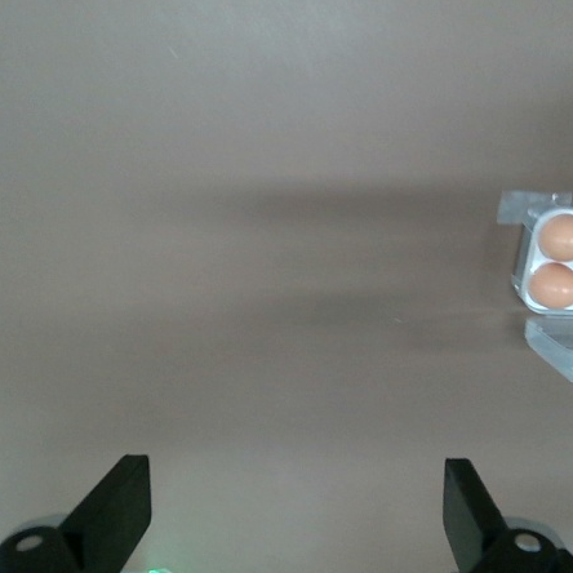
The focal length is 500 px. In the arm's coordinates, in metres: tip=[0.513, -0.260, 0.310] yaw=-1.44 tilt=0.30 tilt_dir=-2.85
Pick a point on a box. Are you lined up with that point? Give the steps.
Box: pixel (523, 275)
Spot straight below the gripper: (300, 217)
Offset right in the image ≈ 0.204 m
Offset up in the image ≈ -0.055 m
Image right, in the arm's axes = (cos(yaw), sin(yaw)) = (cos(-1.44), sin(-1.44)) = (0.130, -0.991)
Image up, in the arm's axes = (-sin(yaw), cos(yaw)) = (0.991, 0.130)
Move = offset right × image right + offset up × image up = 0.204 × (0.130, -0.991) + (-0.055) × (0.991, 0.130) = (-0.028, -0.209) m
Goal = tip + move = (0.513, -0.260) + (-0.028, -0.209) = (0.485, -0.469) m
Distance to move = √((-0.028)² + (-0.209)²) = 0.211 m
Lined up (within 0.02 m)? 0.211 ≥ 0.02, so no
